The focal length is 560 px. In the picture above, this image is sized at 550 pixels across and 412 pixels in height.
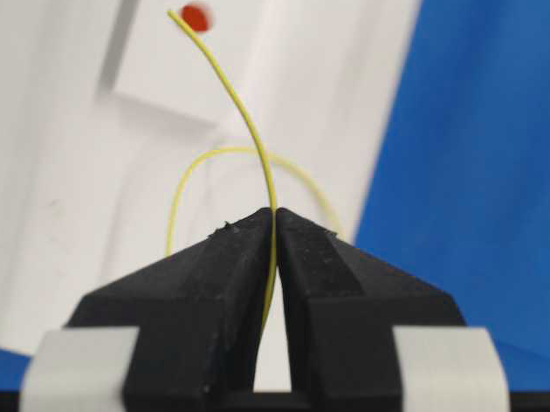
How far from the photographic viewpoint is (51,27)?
286 millimetres

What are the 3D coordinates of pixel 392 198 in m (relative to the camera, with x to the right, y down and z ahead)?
(0.068, -0.004, 0.323)

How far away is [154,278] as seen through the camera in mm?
88

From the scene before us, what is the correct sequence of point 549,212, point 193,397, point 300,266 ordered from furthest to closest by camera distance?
point 549,212 > point 300,266 > point 193,397

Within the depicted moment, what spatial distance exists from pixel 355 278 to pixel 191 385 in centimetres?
3.7

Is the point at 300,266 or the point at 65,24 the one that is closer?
the point at 300,266

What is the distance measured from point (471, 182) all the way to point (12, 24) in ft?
0.876

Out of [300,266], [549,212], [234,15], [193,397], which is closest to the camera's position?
[193,397]

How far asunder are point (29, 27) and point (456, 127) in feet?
0.790

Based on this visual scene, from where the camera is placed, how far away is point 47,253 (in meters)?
0.292

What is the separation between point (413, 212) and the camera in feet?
1.065

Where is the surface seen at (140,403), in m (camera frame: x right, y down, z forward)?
(-0.015, 0.023, 0.063)

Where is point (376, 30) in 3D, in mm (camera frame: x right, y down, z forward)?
(57, -99, 313)

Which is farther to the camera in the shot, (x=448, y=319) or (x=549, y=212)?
(x=549, y=212)

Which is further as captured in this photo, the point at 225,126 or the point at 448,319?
the point at 225,126

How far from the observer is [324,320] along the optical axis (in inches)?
2.91

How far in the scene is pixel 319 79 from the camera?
1.015ft

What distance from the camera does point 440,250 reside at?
32.8 cm

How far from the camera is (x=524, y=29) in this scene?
324 mm

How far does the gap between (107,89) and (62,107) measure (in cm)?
2.5

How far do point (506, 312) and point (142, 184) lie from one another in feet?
0.744

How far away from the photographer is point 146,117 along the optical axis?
11.62 inches

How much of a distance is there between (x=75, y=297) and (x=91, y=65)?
0.123 m
